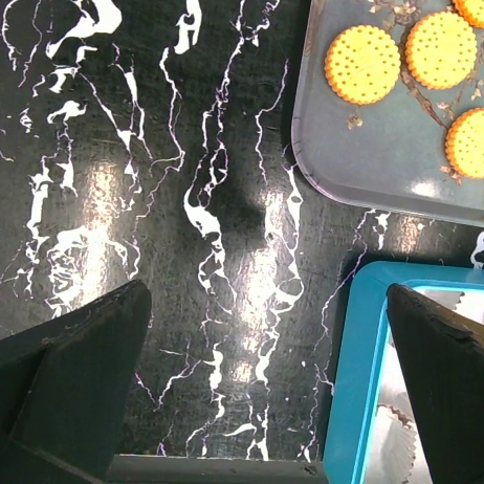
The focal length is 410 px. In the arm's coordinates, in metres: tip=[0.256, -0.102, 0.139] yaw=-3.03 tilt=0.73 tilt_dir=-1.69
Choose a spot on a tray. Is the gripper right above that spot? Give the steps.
Tray: at (373, 156)
Where the gripper would land: (233, 235)
Error right in the picture ≈ 0.094 m
Error up in the picture ≈ 0.053 m
Picture right, in the arm's axes = (cos(yaw), sin(yaw)) = (cos(-3.03), sin(-3.03)) = (-0.994, -0.111)
Picture up, in the arm's axes = (-sin(yaw), cos(yaw)) = (0.111, -0.994)
Move = error right × picture right + error up × picture up = 0.094 × (-0.994, -0.111) + 0.053 × (0.111, -0.994) = (-0.088, -0.063) m
Goal = tip + move = (0.256, -0.102) + (-0.088, -0.063) = (0.168, -0.165) m
Distance to move = √((-0.088)² + (-0.063)²) = 0.108 m
Lined up (within 0.02 m)? 0.108 ≥ 0.02, so no
